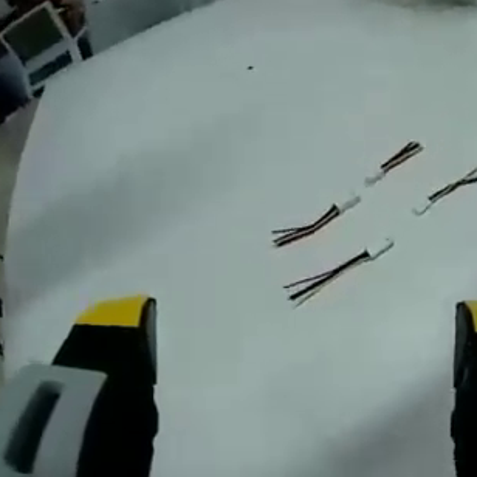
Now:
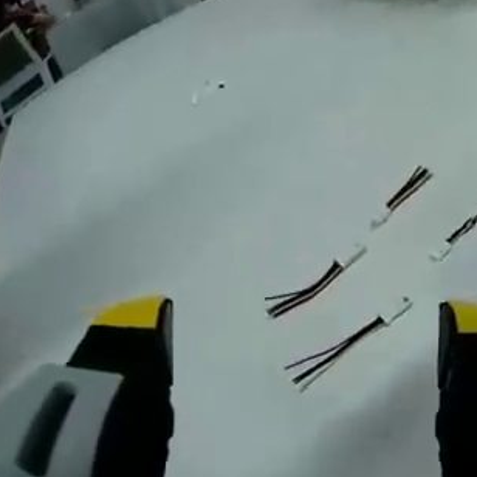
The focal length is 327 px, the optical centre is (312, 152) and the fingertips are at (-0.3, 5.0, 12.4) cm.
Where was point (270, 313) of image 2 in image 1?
[275, 243]
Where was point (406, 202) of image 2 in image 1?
[398, 166]
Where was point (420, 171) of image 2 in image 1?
[413, 144]
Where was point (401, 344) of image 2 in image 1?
[382, 276]
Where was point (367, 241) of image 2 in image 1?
[362, 192]
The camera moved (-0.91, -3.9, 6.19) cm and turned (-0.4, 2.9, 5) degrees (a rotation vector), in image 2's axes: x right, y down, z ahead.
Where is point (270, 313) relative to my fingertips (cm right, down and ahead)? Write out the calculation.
In image 1: (275, 243)
Lens distortion: too large to triangulate
Depth ≈ 22.9 cm
Right of the camera ≈ -3.3 cm
Down from the camera ≈ 12.5 cm
From the fingertips = (right, down, depth) - fingertips = (-3.3, 12.5, 22.9) - (-0.3, 5.0, 12.4) = (-3.0, 7.5, 10.5) cm
Is that point where the fingertips would close? no
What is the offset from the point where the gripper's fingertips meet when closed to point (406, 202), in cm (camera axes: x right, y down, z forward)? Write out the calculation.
In image 1: (398, 166)
Lens distortion: small
Without the rotation = (398, 166) rotated by (0.4, -2.9, -5) degrees = (381, 157)
Shift in y = 157 - 202 = -45 px
Pixels from centre = 157 - 152 = 5 px
Depth = (focal length * move down - pixels from centre * move ahead) / shift = (327 * (-3.9) - 5 * 6.19) / (-45) = (-1275.3 - 30.95) / (-45) = -1306.25 / (-45) = 29.0 cm
Right of the camera ≈ 8.7 cm
Down from the camera ≈ 4.6 cm
From the fingertips = (right, down, depth) - fingertips = (8.7, 4.6, 29.0) - (-0.3, 5.0, 12.4) = (9.0, -0.4, 16.6) cm
Is that point where the fingertips would close? no
